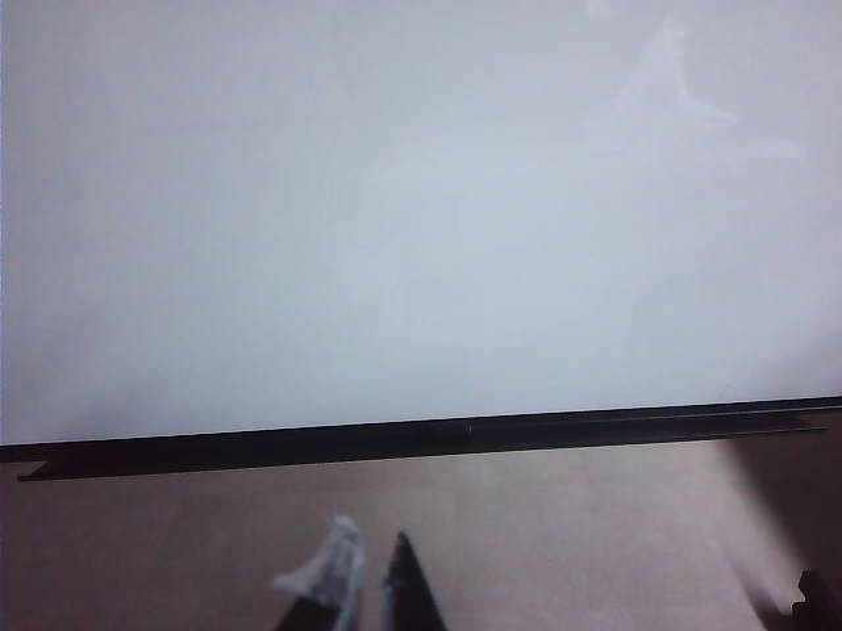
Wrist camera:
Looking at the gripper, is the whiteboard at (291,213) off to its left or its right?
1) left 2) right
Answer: 1
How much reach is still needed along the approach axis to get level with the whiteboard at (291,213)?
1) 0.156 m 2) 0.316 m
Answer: 2
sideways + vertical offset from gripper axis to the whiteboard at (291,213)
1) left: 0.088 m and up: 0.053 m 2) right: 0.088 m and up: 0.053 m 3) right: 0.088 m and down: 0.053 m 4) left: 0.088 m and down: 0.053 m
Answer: 4
